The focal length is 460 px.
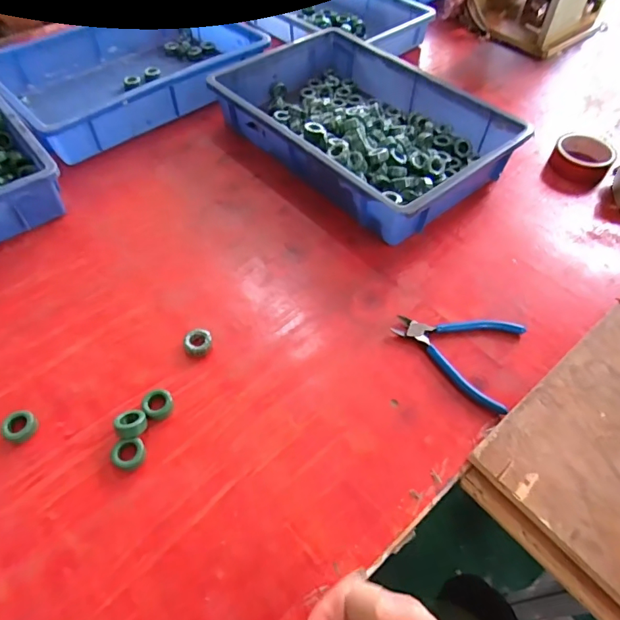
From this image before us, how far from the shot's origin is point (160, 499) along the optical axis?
43.4 centimetres

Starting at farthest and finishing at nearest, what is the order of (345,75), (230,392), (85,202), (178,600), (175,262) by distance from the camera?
(345,75) → (85,202) → (175,262) → (230,392) → (178,600)

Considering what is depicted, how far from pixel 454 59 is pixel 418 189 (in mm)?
582

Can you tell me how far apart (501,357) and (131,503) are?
1.373 ft

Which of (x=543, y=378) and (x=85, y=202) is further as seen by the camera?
(x=85, y=202)

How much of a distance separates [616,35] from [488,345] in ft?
3.015

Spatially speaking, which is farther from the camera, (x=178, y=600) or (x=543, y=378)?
(x=543, y=378)

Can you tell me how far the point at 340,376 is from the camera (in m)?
0.516

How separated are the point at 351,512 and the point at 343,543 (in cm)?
2.7

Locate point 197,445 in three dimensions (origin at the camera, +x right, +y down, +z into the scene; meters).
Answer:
(-0.113, 0.136, 0.464)

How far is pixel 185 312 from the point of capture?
1.844 ft

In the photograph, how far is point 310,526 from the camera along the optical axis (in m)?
0.421

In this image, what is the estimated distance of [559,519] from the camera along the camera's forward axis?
418mm

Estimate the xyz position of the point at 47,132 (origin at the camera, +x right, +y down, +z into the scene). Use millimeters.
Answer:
(-384, -259, 676)

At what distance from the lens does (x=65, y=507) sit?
427 millimetres

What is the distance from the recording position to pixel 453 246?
635mm

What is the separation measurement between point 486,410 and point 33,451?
0.462m

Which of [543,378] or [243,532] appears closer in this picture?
[243,532]

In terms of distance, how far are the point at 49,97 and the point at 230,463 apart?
0.785m

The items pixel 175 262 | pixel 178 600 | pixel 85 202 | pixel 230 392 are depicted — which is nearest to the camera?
pixel 178 600

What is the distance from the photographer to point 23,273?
0.599m

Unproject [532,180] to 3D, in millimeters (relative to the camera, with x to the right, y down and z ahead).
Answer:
(350, -204, 729)

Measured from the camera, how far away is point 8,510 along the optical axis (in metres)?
0.426
